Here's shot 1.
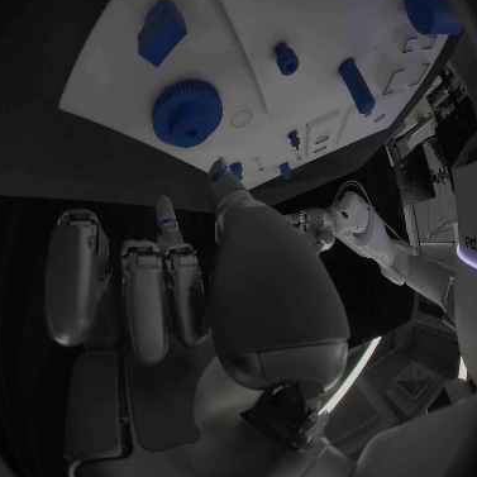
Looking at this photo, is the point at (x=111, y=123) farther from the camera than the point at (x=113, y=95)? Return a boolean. True
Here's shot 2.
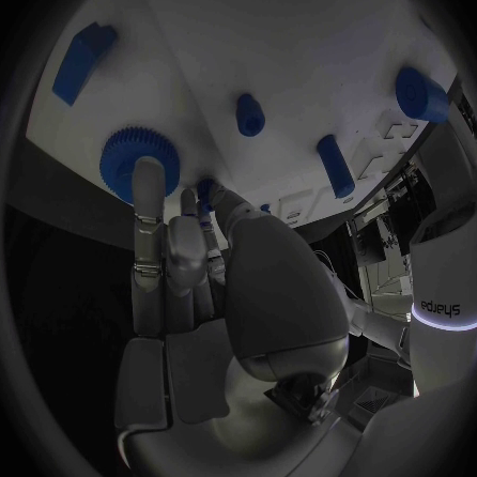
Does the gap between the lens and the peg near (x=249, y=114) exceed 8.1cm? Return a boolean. False
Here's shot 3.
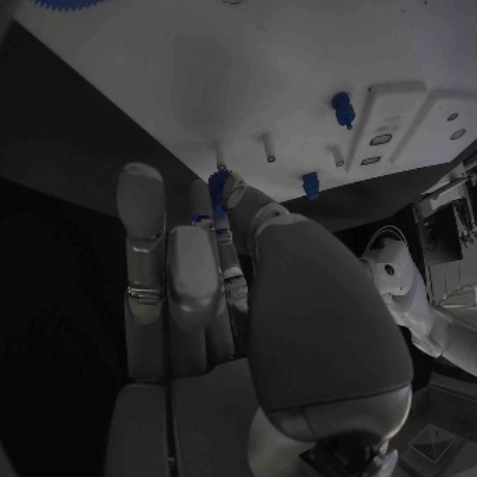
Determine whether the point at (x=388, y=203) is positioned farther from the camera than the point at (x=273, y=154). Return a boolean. True
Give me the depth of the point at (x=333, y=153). The point at (x=333, y=153) sits about 16.6cm away.
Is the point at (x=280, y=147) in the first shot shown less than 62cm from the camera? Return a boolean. True
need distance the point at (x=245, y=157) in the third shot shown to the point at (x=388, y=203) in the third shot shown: roughly 42.0cm
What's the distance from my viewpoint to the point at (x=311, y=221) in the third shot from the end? The depth is 41.9cm.
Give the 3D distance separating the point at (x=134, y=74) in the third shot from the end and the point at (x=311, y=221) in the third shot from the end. Around 43.0cm, point to point.
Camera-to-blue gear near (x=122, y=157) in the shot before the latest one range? Around 6.7cm.
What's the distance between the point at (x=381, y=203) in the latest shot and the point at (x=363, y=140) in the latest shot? Best guess: 31.2cm.
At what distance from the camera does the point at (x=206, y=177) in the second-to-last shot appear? 12.8cm, roughly.
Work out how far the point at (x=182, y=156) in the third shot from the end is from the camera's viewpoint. 19.1cm or so.
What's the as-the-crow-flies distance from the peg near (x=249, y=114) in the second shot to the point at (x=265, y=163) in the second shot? Around 5.5cm.
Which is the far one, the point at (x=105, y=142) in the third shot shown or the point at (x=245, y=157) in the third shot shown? The point at (x=245, y=157) in the third shot shown.
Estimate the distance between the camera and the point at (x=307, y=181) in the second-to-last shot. Roughly 16.3cm.
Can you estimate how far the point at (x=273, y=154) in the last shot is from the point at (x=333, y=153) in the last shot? Straight line: 7.5cm.
